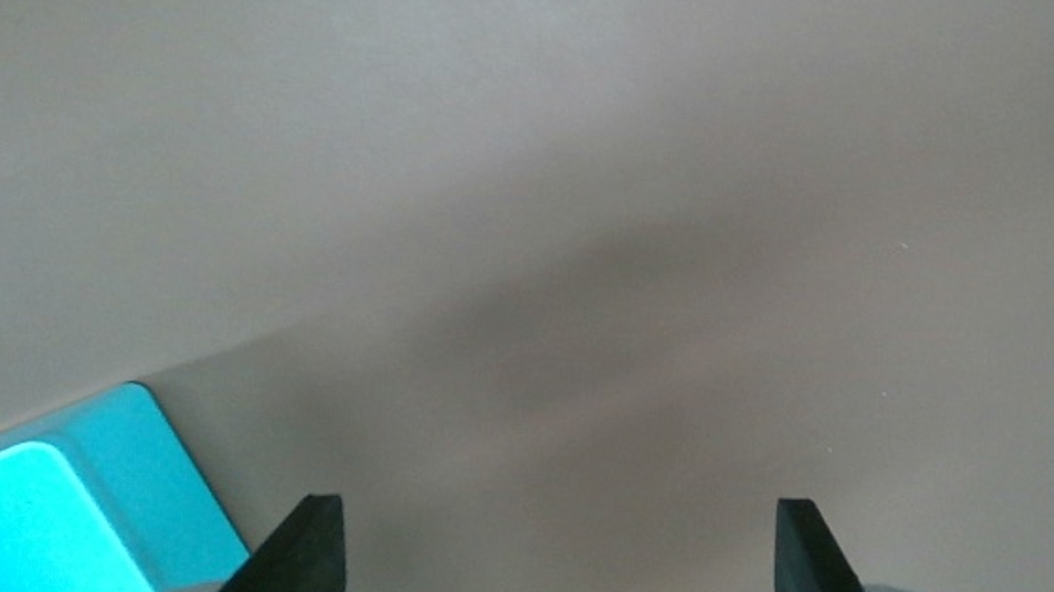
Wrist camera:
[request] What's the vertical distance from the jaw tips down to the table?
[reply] The drop is 33.9 centimeters.
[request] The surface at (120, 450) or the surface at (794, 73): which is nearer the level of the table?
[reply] It's the surface at (794, 73).
